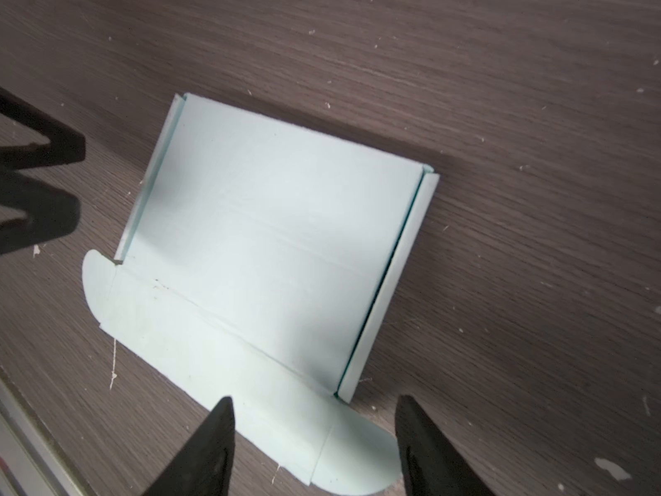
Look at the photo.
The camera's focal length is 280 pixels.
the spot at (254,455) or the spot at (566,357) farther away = the spot at (254,455)
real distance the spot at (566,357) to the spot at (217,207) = 185 millimeters
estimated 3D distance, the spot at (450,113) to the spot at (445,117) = 3 millimeters
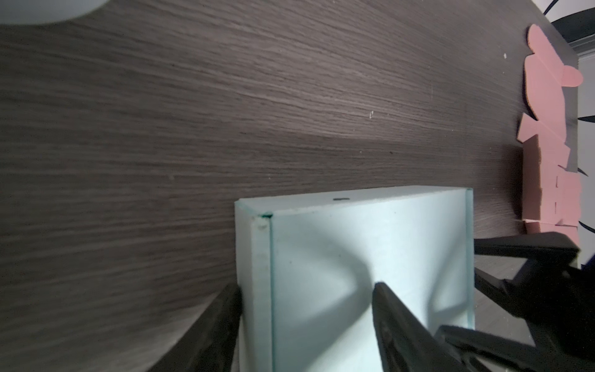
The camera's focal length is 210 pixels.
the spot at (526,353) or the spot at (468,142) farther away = the spot at (468,142)
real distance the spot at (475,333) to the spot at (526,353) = 18 millimeters
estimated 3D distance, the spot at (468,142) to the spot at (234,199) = 247 millimeters
